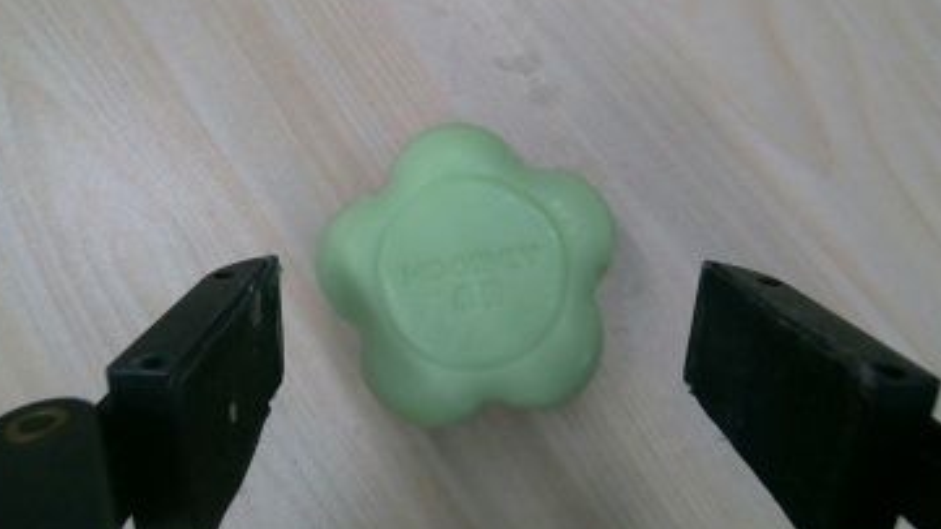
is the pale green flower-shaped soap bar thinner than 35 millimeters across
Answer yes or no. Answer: No
